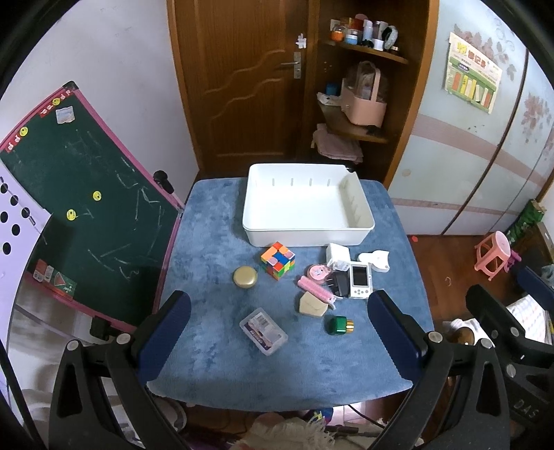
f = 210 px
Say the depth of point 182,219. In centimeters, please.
56.4 centimeters from the camera.
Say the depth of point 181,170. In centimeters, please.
131.5 centimeters from the camera.
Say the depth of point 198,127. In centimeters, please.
133.0 centimeters from the camera.
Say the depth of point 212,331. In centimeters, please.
39.0 centimeters from the camera.
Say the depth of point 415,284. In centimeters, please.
44.0 centimeters from the camera.
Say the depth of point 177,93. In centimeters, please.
104.0 centimeters from the camera.
